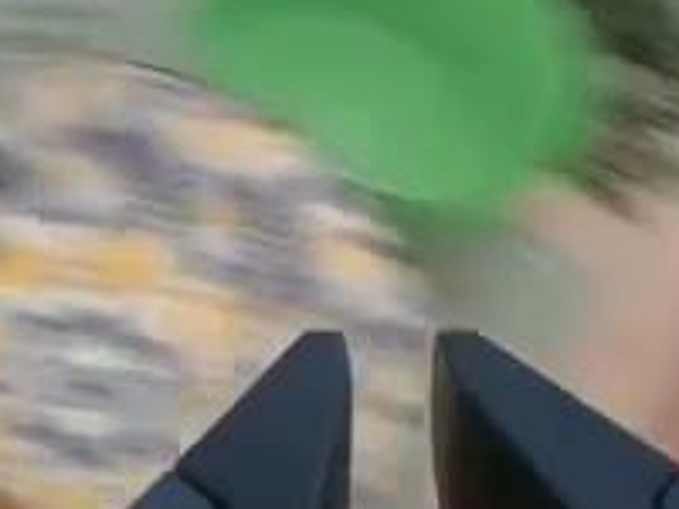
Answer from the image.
Need depth of the spot at pixel 626,388 from the camera. Measure in mm.
=> 505 millimetres.
distance from the spot at pixel 534,310 to the spot at pixel 626,388 (mm)?
=> 53 millimetres.
How far is the spot at pixel 558,123 from me, looking through this camera (mm)?
=> 313 millimetres.
what depth is the spot at pixel 5,235 at
Measure in mm.
=> 257 millimetres.
Next, the distance between the spot at pixel 178,225 and the spot at pixel 558,123. Measure in mm.
=> 116 millimetres.
I'm trying to tell which is farther from the camera, the spot at pixel 5,276 or the spot at pixel 534,310.
=> The spot at pixel 534,310.
Give me the range from the camera to the spot at pixel 168,76. Measure in mm.
=> 265 millimetres.
